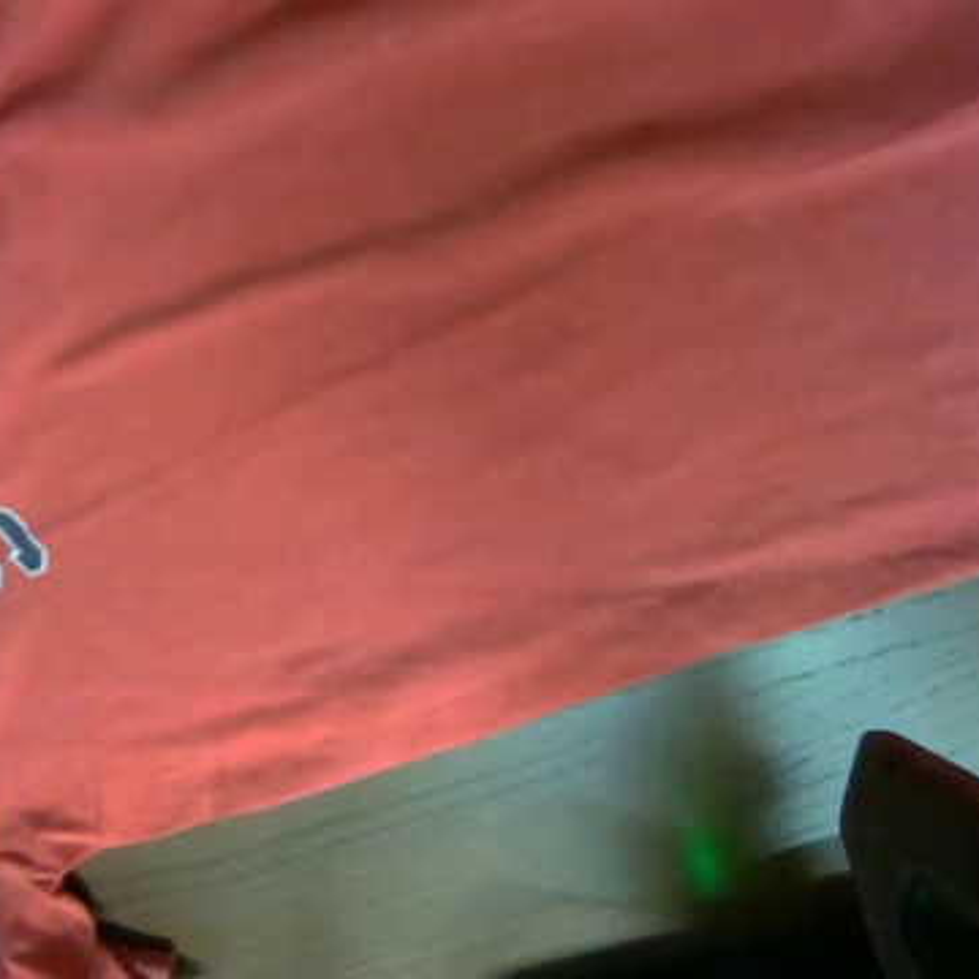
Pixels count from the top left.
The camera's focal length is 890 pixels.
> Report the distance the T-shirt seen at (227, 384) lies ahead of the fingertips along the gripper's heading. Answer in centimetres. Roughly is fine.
Approximately 16 cm.
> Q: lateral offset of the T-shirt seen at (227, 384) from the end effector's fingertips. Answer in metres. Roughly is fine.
Just about 0.05 m to the left.
